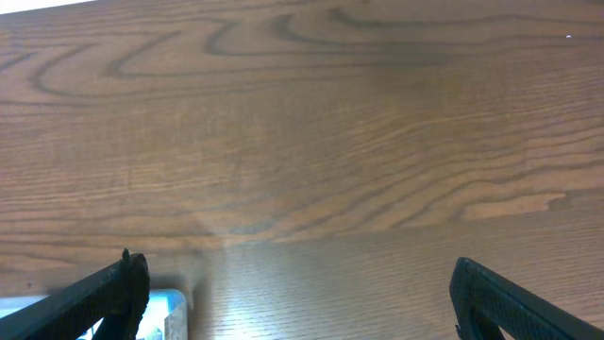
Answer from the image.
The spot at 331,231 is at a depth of 35.9 cm.
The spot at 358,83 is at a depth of 38.0 cm.
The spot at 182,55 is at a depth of 39.8 cm.
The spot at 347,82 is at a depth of 38.1 cm.
